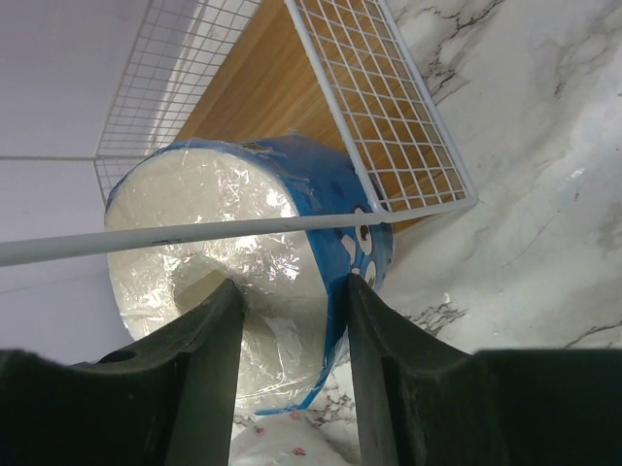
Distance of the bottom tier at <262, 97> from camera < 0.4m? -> yes
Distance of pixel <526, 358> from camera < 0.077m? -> yes
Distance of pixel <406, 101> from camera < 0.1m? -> no
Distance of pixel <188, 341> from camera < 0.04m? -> no
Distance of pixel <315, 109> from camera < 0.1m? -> no
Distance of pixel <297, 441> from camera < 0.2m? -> no
